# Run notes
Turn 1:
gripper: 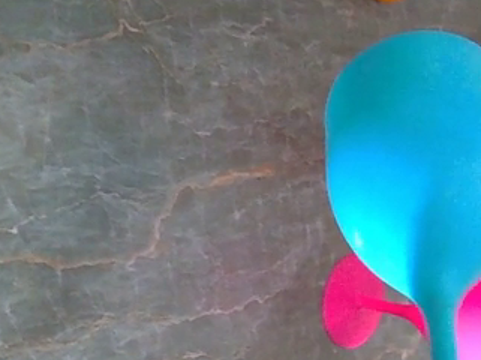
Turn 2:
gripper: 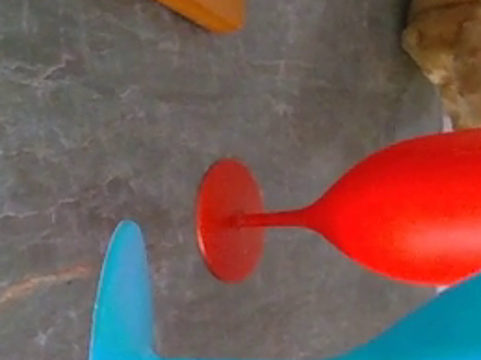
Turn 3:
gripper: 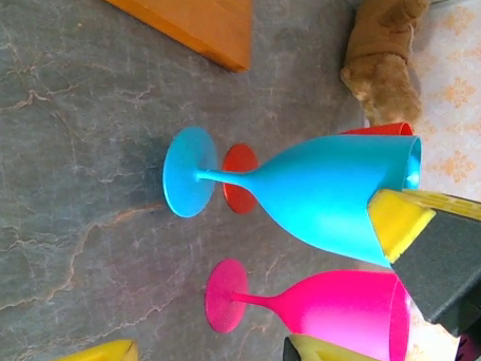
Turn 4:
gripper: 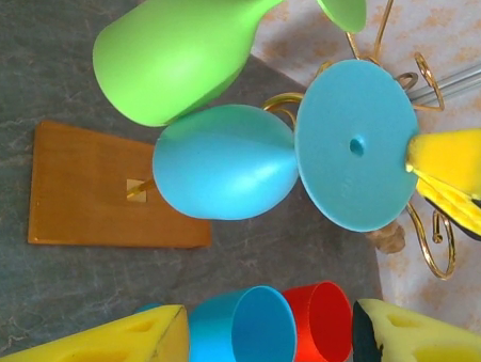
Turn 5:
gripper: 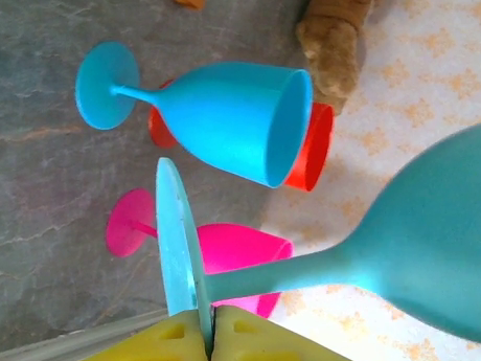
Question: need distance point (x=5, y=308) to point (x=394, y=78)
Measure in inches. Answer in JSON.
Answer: {"value_in": 30.7}

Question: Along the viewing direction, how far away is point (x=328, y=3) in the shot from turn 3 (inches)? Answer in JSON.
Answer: {"value_in": 27.2}

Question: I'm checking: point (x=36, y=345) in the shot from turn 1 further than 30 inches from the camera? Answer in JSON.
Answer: {"value": false}

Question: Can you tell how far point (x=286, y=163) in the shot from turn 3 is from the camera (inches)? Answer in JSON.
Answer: {"value_in": 11.1}

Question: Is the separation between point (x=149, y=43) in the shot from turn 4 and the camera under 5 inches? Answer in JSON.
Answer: {"value": false}

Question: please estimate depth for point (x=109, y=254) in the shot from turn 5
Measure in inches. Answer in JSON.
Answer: {"value_in": 16.3}

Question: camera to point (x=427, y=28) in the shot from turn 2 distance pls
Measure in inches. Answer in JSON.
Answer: {"value_in": 28.2}

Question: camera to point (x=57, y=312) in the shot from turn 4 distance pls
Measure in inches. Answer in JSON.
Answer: {"value_in": 16.1}

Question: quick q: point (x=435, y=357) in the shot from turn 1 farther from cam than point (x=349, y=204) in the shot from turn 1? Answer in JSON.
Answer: {"value": false}

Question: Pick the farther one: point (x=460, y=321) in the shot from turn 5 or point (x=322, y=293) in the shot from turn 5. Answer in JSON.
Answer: {"value": "point (x=322, y=293) in the shot from turn 5"}

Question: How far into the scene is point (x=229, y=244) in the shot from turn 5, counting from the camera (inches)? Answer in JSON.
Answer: {"value_in": 14.2}

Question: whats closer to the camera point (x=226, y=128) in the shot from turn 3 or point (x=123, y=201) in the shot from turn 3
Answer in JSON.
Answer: {"value": "point (x=123, y=201) in the shot from turn 3"}

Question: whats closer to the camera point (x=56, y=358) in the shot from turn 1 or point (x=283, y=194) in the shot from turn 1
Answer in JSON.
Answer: {"value": "point (x=56, y=358) in the shot from turn 1"}

